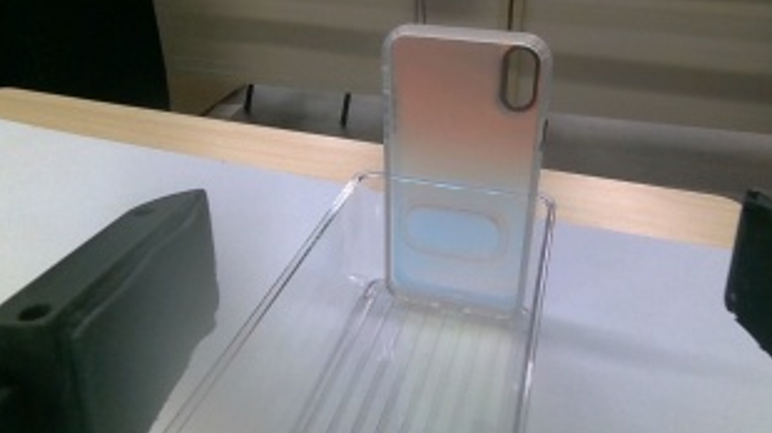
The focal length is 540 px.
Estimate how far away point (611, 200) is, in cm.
42.4
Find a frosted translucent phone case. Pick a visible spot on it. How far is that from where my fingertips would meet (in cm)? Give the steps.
Where the fingertips would meet: at (465, 204), depth ~ 11.2 cm
Frosted translucent phone case: at (464, 75), depth ~ 23.8 cm
Ahead = object depth - fingertip depth = 23.8 - 11.2 = 12.6 cm
Right of the fingertips ~ 1.0 cm
Down from the fingertips ~ -4.9 cm
Total distance = sqrt(ahead**2 + right**2 + down**2) = sqrt(12.6**2 + 1.0**2 + (-4.9)**2) = 13.6 cm
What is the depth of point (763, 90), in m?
1.350
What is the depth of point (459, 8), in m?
1.424
